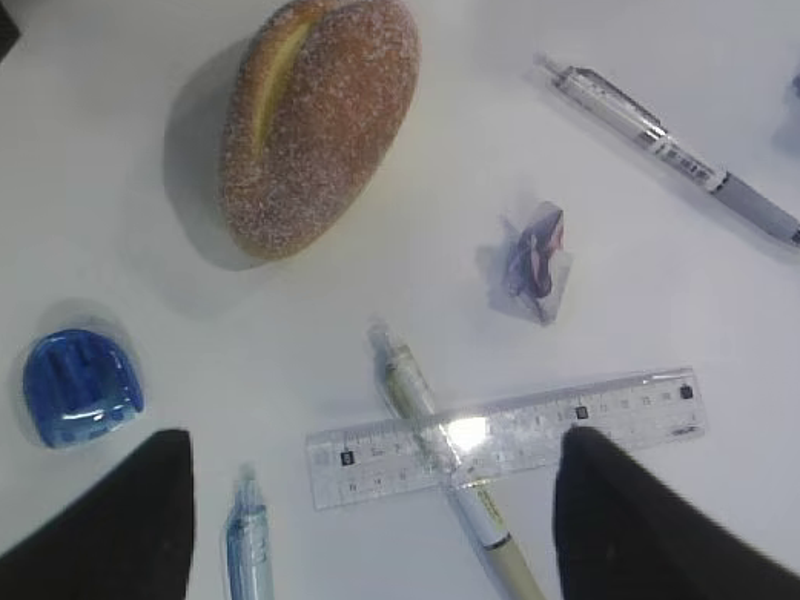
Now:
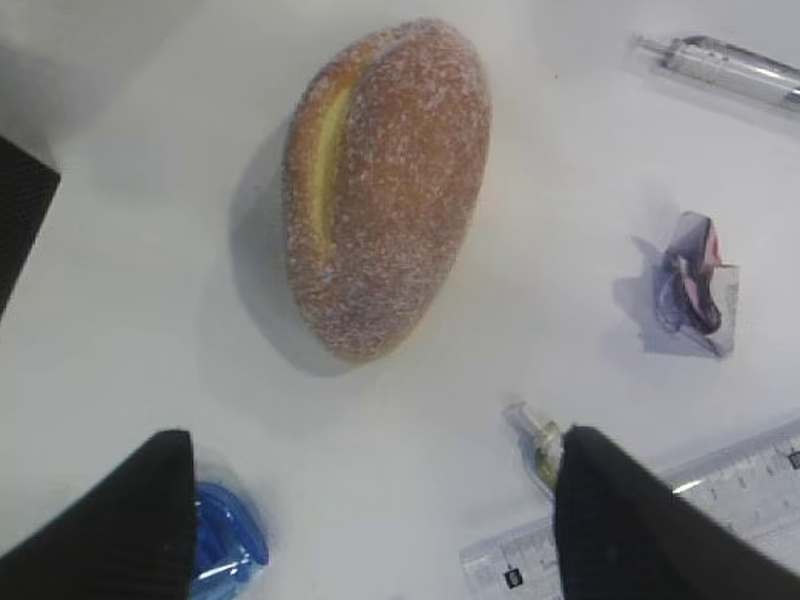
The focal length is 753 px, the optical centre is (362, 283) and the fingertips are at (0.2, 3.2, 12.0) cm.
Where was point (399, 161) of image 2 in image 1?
[338, 94]
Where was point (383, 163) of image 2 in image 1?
[325, 92]
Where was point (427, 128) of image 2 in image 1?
[366, 74]
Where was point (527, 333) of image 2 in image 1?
[401, 272]
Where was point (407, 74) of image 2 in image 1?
[360, 26]
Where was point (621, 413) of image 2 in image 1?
[456, 350]
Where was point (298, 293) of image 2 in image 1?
[226, 184]
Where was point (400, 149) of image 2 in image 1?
[341, 84]
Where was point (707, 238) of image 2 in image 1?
[556, 225]
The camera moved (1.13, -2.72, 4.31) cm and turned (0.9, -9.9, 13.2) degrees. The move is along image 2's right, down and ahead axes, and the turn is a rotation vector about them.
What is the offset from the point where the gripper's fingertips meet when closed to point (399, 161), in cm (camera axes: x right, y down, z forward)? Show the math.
Same point in image 1: (338, 94)
Lens distortion: small
With the camera's turn undone = (338, 94) rotated by (-0.9, 9.9, -13.2) degrees = (426, 101)
Disparity in y = 101 - 161 = -60 px
Pixels from centre = 101 - 283 = -182 px
Depth = (focal length * move down - pixels from centre * move ahead) / disparity = (753 * (-2.72) - (-182) * 4.31) / (-60) = (-2048.16 - (-784.42)) / (-60) = -1263.74 / (-60) = 21.1 cm
Right of the camera = (x - centre x) * depth / focal length = (399 - 362) * 21.1 / 753 = 1.0 cm
Down from the camera = (y - centre y) * depth / focal length = (161 - 283) * 21.1 / 753 = -3.4 cm
From the fingertips = (right, down, depth) - fingertips = (1.0, -3.4, 21.1) - (0.2, 3.2, 12.0) = (0.8, -6.6, 9.1) cm
Is that point where the fingertips would close? no
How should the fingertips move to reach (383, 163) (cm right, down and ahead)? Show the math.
Same point in image 1: (325, 92)
Lens distortion: small
With the camera's turn undone = (325, 92) rotated by (-0.9, 9.9, -13.2) degrees = (413, 103)
Disparity in y = 103 - 163 = -60 px
Pixels from centre = 103 - 283 = -180 px
Depth = (focal length * move down - pixels from centre * move ahead) / disparity = (753 * (-2.72) - (-180) * 4.31) / (-60) = (-2048.16 - (-775.8)) / (-60) = -1272.36 / (-60) = 21.2 cm
Right of the camera = (x - centre x) * depth / focal length = (383 - 362) * 21.2 / 753 = 0.6 cm
Down from the camera = (y - centre y) * depth / focal length = (163 - 283) * 21.2 / 753 = -3.4 cm
From the fingertips = (right, down, depth) - fingertips = (0.6, -3.4, 21.2) - (0.2, 3.2, 12.0) = (0.4, -6.6, 9.2) cm
Is that point where the fingertips would close? no
